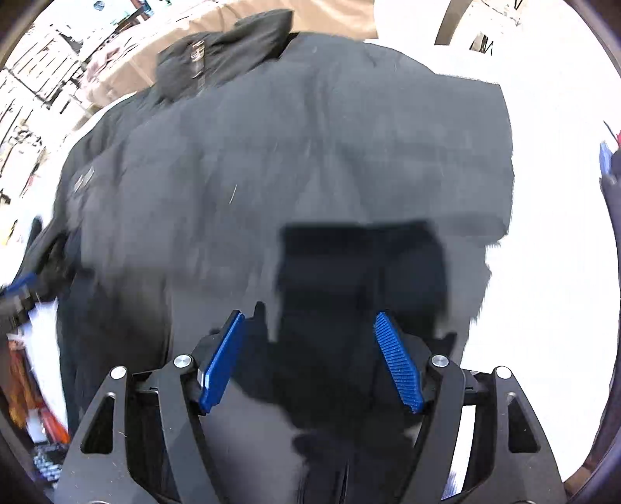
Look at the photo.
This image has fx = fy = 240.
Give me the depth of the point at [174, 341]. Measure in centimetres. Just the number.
15.2

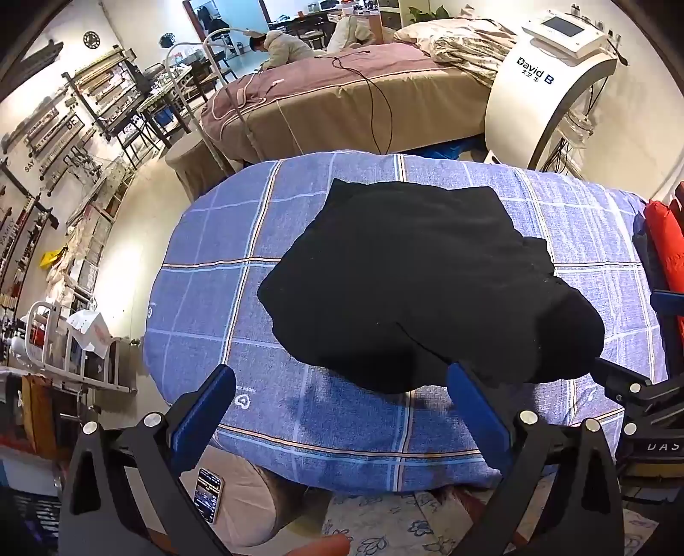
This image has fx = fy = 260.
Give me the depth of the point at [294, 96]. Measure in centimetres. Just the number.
88.2

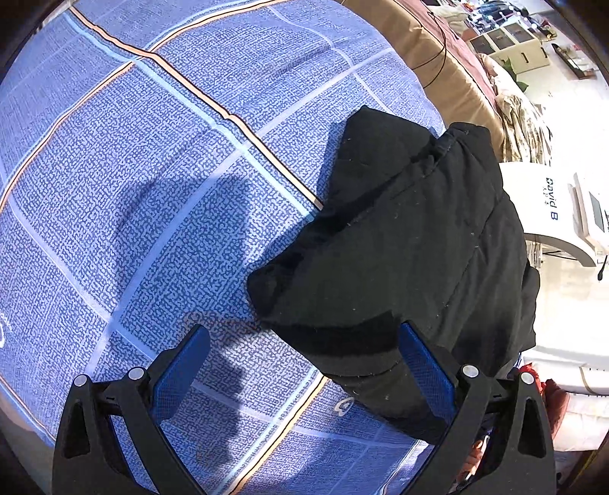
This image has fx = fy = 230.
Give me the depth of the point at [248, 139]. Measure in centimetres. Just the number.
15.5

